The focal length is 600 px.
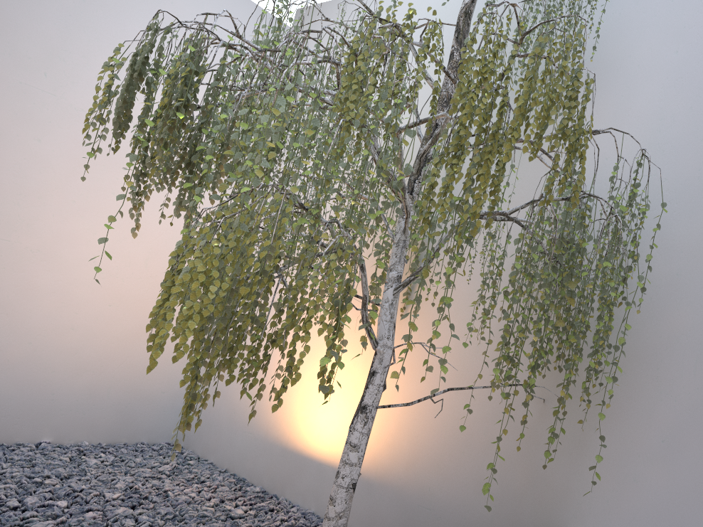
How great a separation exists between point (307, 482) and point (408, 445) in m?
0.80

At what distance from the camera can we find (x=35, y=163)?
13.5ft

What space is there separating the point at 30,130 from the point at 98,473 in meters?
1.99

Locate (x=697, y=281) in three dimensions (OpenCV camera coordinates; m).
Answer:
(1.39, 0.06, 2.20)

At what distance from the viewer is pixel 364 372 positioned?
3518 mm

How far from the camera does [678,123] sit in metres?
2.45

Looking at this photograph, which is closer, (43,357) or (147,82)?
(147,82)

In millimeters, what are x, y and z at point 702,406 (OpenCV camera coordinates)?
(1351, 556, 2062)

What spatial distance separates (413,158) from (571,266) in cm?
180

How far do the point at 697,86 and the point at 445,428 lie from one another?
2.01 meters

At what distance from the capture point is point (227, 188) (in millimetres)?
2191

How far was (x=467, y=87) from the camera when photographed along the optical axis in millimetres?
1934

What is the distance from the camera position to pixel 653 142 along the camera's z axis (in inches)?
99.3

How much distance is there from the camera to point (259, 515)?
3.40 m

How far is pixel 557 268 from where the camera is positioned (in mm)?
2012

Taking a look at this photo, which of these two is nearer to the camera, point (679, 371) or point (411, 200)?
point (679, 371)

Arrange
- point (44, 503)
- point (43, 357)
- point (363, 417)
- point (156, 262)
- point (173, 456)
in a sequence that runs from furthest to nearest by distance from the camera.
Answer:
point (156, 262), point (43, 357), point (44, 503), point (363, 417), point (173, 456)

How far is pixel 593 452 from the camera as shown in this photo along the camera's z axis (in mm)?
2357

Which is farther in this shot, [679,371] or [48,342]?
[48,342]

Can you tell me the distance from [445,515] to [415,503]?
8.2 inches

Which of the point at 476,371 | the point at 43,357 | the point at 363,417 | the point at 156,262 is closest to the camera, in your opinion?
the point at 363,417

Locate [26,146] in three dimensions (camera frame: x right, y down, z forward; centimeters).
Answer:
(-179, -64, 410)

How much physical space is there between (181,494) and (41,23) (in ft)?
9.12
